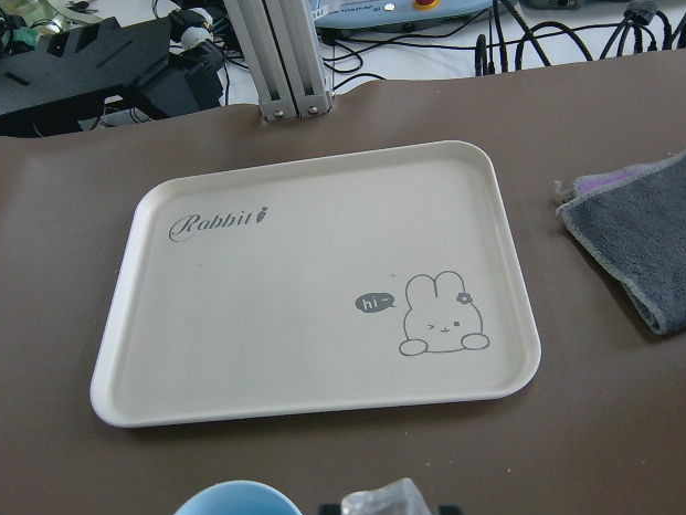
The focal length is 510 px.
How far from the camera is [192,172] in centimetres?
48.1

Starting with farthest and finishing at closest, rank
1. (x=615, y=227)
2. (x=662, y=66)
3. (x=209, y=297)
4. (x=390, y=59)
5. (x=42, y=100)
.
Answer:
(x=390, y=59) > (x=42, y=100) > (x=662, y=66) > (x=209, y=297) > (x=615, y=227)

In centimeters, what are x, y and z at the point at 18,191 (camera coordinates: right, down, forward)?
(-32.4, -6.6, 50.9)

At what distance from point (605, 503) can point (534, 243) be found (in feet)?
0.575

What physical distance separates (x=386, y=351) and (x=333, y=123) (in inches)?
9.32

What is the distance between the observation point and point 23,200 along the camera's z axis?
0.500m

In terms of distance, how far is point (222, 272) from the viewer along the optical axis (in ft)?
1.350

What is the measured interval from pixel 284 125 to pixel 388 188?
133 millimetres

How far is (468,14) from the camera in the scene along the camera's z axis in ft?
2.245

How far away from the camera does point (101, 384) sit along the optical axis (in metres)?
0.364

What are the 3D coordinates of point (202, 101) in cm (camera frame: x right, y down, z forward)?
(-16.8, -18.7, 61.0)

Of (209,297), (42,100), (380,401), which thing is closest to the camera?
(380,401)

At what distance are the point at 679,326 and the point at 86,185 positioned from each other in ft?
1.663

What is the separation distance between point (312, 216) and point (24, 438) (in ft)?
0.871

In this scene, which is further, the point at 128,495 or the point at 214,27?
the point at 214,27

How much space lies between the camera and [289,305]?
0.384 m

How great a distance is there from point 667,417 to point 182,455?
0.984ft

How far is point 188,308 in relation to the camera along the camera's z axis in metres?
0.398

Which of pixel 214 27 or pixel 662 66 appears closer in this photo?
pixel 662 66

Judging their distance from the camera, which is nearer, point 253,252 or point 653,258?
point 653,258

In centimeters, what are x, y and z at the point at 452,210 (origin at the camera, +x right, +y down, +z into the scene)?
(8.7, -3.7, 40.6)

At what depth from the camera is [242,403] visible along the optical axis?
34.8 cm

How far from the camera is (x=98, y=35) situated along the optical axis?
2.012 feet
